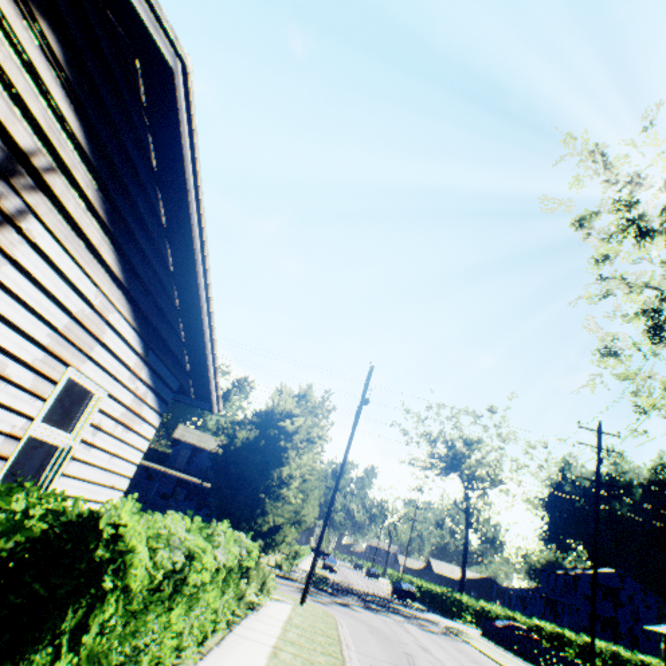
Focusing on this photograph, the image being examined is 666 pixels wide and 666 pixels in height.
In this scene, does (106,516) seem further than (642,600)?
No

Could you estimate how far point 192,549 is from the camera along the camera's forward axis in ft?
20.1

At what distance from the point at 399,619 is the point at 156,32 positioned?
31.3m

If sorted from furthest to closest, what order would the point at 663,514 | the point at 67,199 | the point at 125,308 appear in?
the point at 663,514, the point at 125,308, the point at 67,199

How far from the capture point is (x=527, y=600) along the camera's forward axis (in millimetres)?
65666

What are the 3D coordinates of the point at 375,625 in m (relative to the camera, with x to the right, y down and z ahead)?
(2.11, 14.28, 21.00)

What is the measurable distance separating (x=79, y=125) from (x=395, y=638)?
22.0m

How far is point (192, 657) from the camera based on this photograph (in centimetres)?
807

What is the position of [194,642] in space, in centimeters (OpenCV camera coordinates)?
(-256, 574, 815)

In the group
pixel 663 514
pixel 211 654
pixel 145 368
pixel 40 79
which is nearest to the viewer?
pixel 40 79

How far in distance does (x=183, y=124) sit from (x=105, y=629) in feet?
18.5

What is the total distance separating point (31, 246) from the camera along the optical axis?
4.34 m

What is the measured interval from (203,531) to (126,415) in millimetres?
2213

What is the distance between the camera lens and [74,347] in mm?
5352

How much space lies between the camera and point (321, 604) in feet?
71.9

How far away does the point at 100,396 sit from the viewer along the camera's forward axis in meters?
6.16

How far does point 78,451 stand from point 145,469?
4429 centimetres

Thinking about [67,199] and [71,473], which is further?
[71,473]

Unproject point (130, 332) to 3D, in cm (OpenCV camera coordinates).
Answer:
(-292, -1, 641)

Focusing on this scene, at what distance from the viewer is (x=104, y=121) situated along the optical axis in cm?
474

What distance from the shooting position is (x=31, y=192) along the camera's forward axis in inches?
164

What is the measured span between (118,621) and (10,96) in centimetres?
510

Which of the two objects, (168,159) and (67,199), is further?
(168,159)
